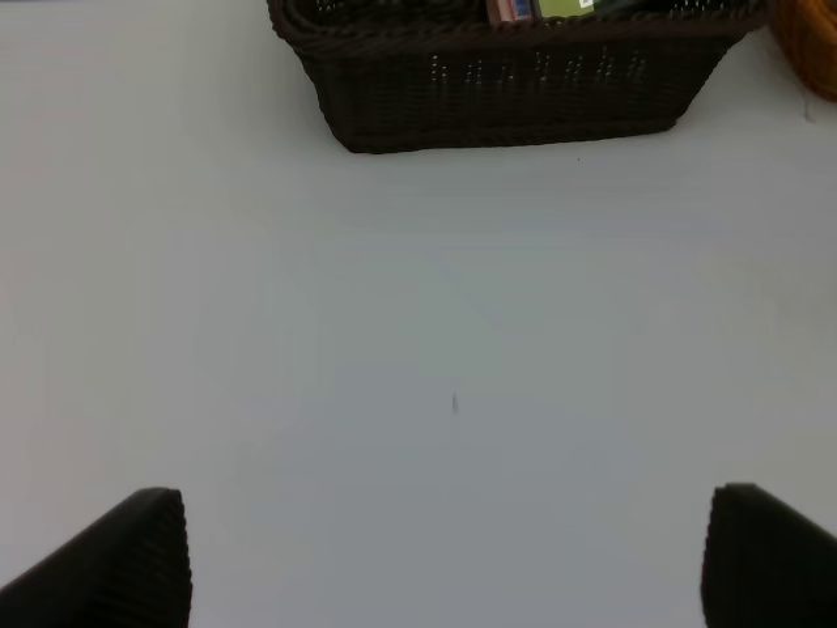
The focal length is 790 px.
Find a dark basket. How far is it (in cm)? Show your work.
Position in the image: (411, 75)
Edge pixels: (309, 76), (708, 76)
Size in pixels = 708 − 309 = 399 px
Real size ≈ 24.2 cm
Depth = focal length × real size / size in pixels = 790 × 24.2 / 399 = 47.9 cm
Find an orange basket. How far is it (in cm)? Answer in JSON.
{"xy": [803, 22], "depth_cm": 54.5}
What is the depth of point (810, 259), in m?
0.467
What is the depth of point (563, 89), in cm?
48.6
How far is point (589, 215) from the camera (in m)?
0.491
